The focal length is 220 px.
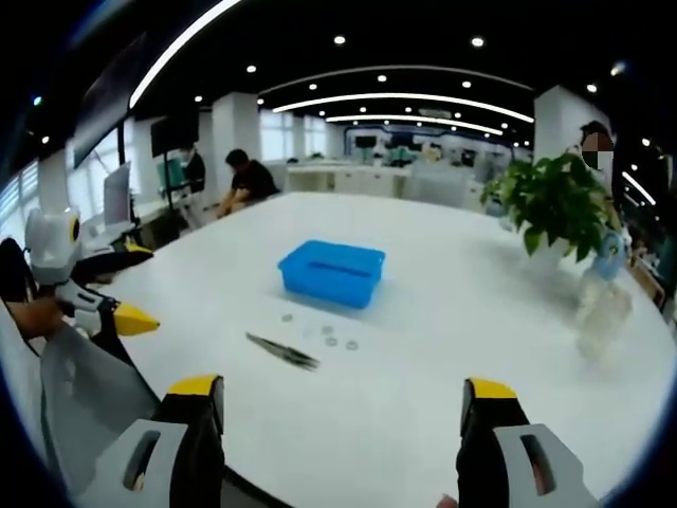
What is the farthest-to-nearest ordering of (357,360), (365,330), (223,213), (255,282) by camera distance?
1. (223,213)
2. (255,282)
3. (365,330)
4. (357,360)

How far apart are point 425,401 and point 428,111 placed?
19.025ft

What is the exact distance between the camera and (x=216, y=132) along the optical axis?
316.6 centimetres

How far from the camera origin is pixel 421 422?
18.9cm

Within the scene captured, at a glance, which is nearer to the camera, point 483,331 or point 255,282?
point 483,331

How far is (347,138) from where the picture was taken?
16.830ft

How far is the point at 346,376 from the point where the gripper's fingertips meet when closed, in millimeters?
144

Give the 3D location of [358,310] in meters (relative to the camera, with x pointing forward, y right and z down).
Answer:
(0.360, 0.027, 0.068)

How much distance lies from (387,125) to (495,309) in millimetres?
5731

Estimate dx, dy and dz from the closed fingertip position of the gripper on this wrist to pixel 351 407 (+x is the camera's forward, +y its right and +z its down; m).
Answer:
(0.088, 0.007, 0.092)

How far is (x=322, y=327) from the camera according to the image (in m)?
0.328

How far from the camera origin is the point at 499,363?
24.0 centimetres

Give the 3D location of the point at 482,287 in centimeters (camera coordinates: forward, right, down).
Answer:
(40.4, 29.8, 3.8)

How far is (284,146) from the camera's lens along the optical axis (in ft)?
16.019

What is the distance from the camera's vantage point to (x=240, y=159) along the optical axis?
1.789 metres

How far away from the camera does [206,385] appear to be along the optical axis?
81 millimetres

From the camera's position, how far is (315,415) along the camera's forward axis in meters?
0.205

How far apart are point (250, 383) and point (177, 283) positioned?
358 millimetres

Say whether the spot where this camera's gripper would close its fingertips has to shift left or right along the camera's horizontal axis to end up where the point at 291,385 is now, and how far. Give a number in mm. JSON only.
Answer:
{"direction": "left", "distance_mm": 64}

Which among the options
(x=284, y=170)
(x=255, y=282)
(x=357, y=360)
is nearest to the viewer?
(x=357, y=360)

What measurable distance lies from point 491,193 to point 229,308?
710 millimetres

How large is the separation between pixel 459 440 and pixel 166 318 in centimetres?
50.0

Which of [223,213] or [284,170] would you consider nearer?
[223,213]

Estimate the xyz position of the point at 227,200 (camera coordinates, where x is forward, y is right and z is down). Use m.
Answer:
(2.021, -1.176, -0.710)

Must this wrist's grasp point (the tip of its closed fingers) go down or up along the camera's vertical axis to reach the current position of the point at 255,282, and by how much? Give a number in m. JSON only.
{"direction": "up", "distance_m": 0.035}

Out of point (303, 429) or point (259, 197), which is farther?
point (259, 197)

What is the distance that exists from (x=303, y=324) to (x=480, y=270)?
1.389ft
